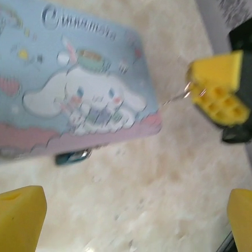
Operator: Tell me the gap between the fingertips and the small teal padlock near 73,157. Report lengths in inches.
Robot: The straight-line distance between the gripper tips and the small teal padlock near 73,157 is 5.6 in.
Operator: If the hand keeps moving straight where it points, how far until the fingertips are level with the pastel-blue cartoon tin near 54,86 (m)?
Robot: For the fingertips to be even with the pastel-blue cartoon tin near 54,86, the arm must advance 0.099 m.
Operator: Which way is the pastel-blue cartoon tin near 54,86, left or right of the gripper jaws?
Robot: The pastel-blue cartoon tin near 54,86 lies to the gripper's left.
